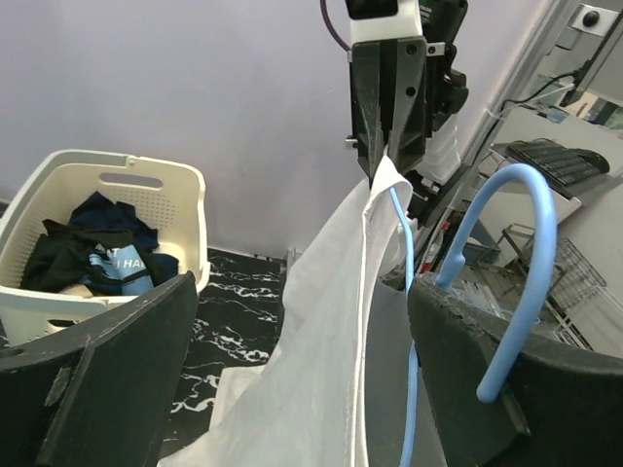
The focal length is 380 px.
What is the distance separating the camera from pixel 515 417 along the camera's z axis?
71 millimetres

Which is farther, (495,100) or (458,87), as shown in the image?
(495,100)

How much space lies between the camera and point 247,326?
2.379 ft

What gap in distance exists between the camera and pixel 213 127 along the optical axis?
0.770m

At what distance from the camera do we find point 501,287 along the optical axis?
2.564 meters

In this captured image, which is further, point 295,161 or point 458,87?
point 295,161

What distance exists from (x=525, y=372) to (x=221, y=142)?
2.562 ft

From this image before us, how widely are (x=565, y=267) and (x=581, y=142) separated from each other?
1.128 m

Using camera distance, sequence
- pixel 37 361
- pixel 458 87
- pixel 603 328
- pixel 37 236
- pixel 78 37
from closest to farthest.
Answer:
1. pixel 37 361
2. pixel 458 87
3. pixel 37 236
4. pixel 78 37
5. pixel 603 328

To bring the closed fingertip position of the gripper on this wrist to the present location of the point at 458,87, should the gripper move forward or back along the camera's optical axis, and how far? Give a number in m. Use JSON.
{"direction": "forward", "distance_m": 0.276}

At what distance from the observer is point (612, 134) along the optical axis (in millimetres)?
2720

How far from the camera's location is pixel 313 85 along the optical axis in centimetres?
72.5

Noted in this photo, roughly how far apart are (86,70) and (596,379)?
0.870m

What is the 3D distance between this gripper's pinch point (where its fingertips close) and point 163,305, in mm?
53

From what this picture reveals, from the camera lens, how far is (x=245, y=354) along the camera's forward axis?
67.1 centimetres

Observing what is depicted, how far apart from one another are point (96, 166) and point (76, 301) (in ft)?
1.221

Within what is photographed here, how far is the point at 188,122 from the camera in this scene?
30.07 inches

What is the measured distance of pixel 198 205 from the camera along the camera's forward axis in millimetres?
705

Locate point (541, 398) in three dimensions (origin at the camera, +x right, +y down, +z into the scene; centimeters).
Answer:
(4.0, 2.7, 6.4)

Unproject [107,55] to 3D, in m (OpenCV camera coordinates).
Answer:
(-0.366, -0.335, 0.700)

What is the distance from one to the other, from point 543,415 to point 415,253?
0.883m

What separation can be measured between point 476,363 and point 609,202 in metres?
2.822

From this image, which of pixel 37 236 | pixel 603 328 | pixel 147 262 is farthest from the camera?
pixel 603 328

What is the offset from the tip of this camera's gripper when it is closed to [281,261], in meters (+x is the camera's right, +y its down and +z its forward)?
(-0.054, 0.042, 0.785)

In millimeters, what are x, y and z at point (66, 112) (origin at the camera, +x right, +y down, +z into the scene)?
(-479, -249, 759)

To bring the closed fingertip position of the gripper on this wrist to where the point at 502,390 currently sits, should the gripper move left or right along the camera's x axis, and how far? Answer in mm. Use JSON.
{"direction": "right", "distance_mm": 42}
